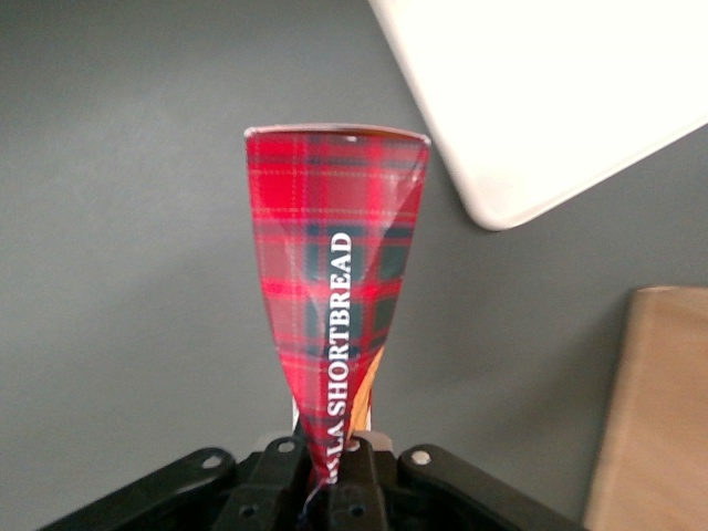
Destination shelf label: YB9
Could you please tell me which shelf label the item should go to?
YB9
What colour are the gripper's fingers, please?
Black
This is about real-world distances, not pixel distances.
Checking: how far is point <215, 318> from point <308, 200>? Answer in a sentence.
Point <308, 200> lies at a distance from point <215, 318> of about 30.5 cm.
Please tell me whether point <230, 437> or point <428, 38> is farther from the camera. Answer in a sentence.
Given point <230, 437> and point <428, 38>, the farther one from the lens is point <230, 437>.
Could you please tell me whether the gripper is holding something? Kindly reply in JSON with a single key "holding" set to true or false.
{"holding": true}
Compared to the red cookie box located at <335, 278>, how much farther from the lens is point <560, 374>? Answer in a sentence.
The depth gap between the red cookie box located at <335, 278> and the farther point <560, 374> is 31.8 cm.
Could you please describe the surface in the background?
A plain grey surface
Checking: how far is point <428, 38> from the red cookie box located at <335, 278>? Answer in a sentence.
The 3D distance between point <428, 38> and the red cookie box located at <335, 278> comes to 30.7 cm.
